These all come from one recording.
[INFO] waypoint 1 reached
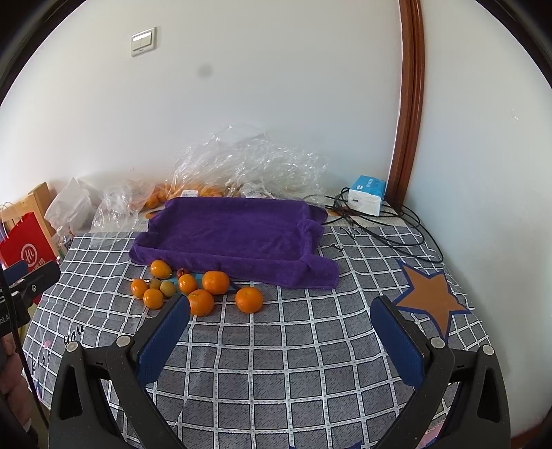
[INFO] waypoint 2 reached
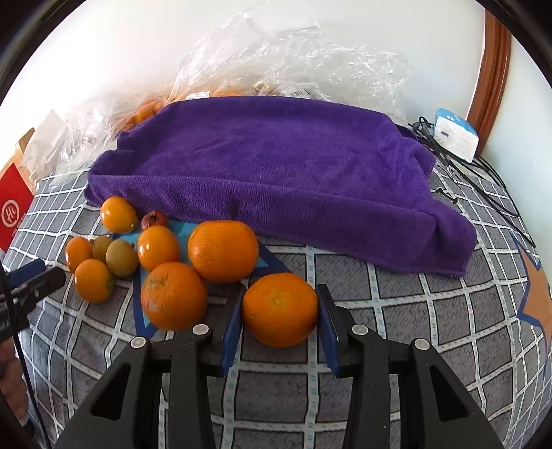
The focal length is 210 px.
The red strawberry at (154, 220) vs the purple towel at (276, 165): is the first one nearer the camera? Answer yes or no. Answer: Yes.
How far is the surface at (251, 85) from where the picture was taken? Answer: 12.1 inches.
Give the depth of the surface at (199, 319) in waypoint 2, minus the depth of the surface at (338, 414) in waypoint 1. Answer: -2.7 inches.
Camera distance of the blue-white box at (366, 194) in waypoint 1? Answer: 19.6 inches.
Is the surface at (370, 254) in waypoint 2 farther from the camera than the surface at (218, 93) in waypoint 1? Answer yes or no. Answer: No.
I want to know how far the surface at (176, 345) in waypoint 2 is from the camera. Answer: 2.5 inches.
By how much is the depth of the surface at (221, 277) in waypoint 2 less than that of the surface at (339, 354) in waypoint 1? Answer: 4.8 inches.
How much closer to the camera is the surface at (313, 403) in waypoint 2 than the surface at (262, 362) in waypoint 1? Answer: 5.6 inches.
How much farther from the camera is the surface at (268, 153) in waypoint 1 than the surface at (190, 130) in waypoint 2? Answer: 11.0 inches.
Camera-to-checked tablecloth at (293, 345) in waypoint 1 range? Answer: 9.8 inches.
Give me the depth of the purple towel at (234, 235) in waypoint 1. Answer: 16.9 inches.
